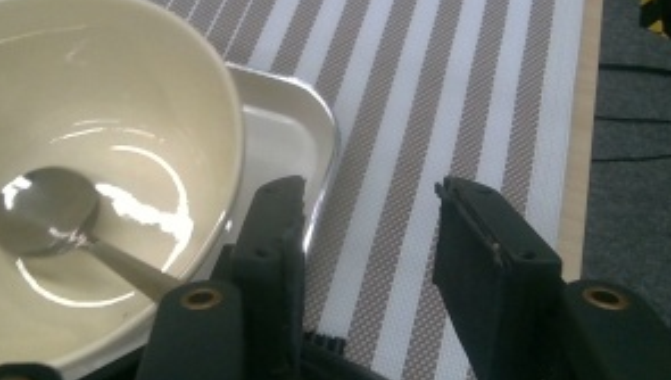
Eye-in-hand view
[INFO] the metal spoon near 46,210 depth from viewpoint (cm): 17.2
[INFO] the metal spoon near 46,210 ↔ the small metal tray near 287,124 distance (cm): 9.9
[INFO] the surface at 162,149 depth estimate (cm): 19.1
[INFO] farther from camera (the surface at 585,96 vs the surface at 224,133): surface at 585,96
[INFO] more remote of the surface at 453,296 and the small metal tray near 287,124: small metal tray near 287,124
